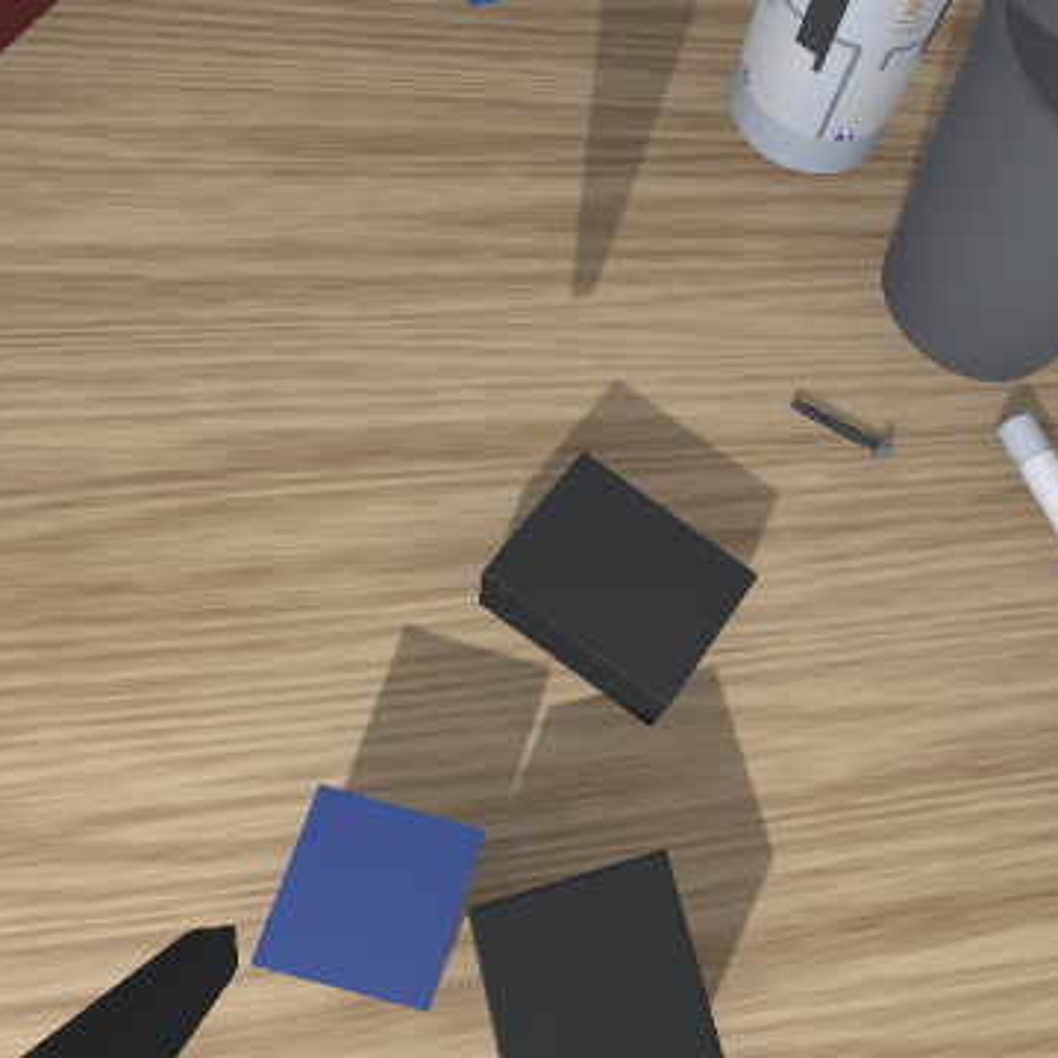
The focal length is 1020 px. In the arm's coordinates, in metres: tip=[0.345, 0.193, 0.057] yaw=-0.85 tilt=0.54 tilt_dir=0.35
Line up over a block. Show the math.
Block: at (595, 968)
Going straight down, the gripper lands at: (594, 935)
Offset right in the image ≈ 0.000 m
Offset up in the image ≈ -0.006 m
Image right, in the arm's axes = (cos(yaw), sin(yaw)) = (cos(-0.85), sin(-0.85)) = (0.660, -0.751)
Image up, in the arm's axes = (-sin(yaw), cos(yaw)) = (0.751, 0.660)
Move = offset right × image right + offset up × image up = 0.000 × (0.660, -0.751) + (-0.006) × (0.751, 0.660) = (-0.005, -0.004) m
Goal = tip + move = (0.345, 0.193) + (-0.005, -0.004) = (0.340, 0.189) m
Distance to move = √((-0.005)² + (-0.004)²) = 0.006 m
Lined up already (within 0.02 m)? 0.006 < 0.02, so yes
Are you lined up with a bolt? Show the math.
Bolt: at (844, 430)
Going straight down, the gripper lands at: (594, 935)
Offset right in the image ≈ 0.074 m
Offset up in the image ≈ 0.129 m
Image right, in the arm's axes = (cos(yaw), sin(yaw)) = (cos(-0.85), sin(-0.85)) = (0.660, -0.751)
Image up, in the arm's axes = (-sin(yaw), cos(yaw)) = (0.751, 0.660)
Move = offset right × image right + offset up × image up = 0.074 × (0.660, -0.751) + 0.129 × (0.751, 0.660) = (0.146, 0.030) m
Goal = tip + move = (0.345, 0.193) + (0.146, 0.030) = (0.491, 0.223) m
Distance to move = √(0.146² + 0.030²) = 0.149 m
Lined up (within 0.02 m)? 0.149 ≥ 0.02, so no
